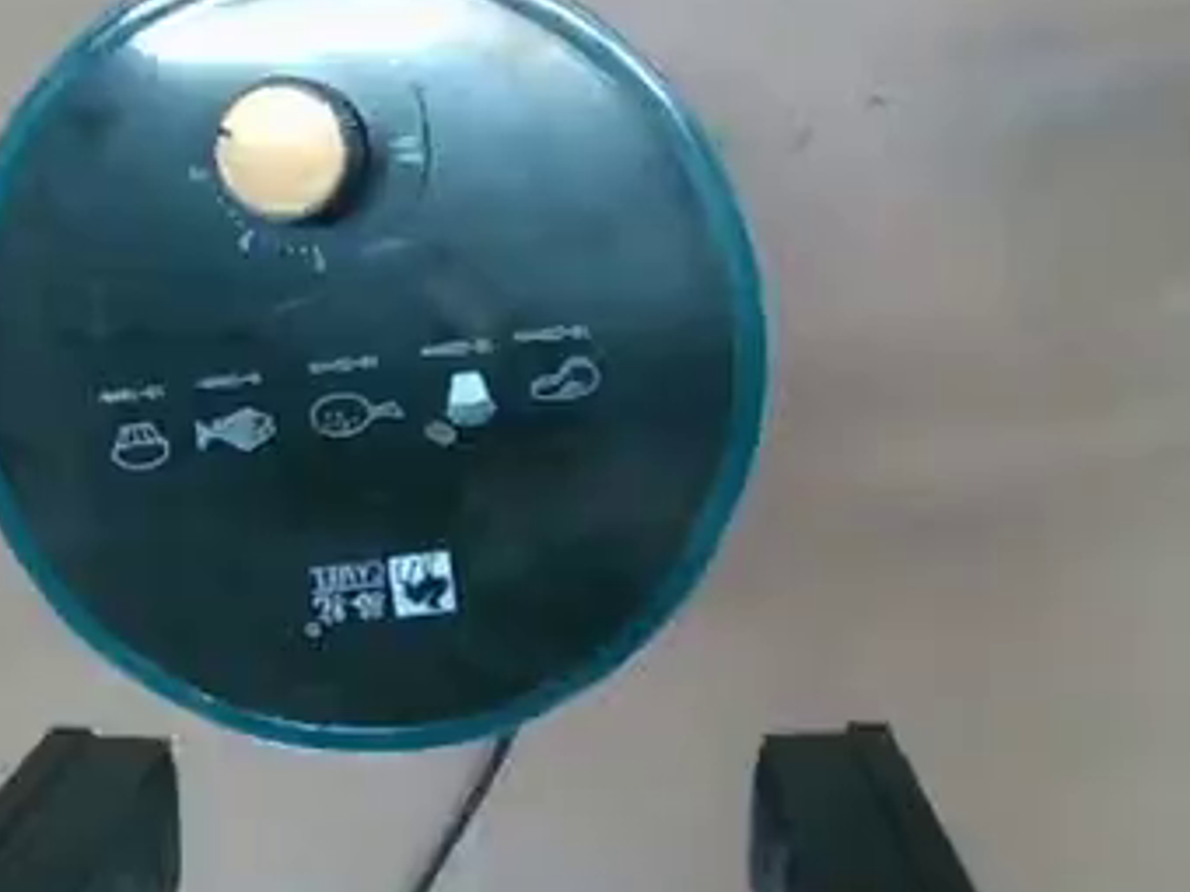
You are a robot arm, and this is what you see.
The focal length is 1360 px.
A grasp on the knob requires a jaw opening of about 33 mm.
